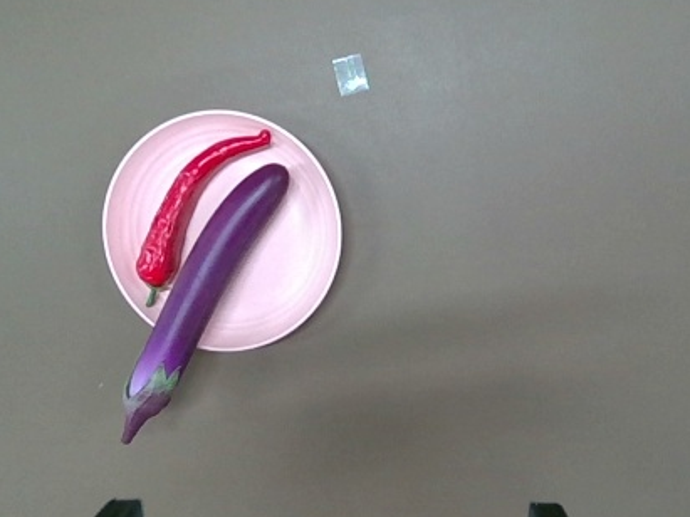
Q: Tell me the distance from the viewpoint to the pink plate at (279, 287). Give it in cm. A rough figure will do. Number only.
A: 56
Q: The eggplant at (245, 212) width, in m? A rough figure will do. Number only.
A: 0.04
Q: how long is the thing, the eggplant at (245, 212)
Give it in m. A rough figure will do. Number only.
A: 0.23
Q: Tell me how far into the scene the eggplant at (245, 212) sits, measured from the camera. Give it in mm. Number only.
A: 512
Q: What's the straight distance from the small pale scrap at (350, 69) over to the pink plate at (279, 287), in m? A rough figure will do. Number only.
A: 0.19
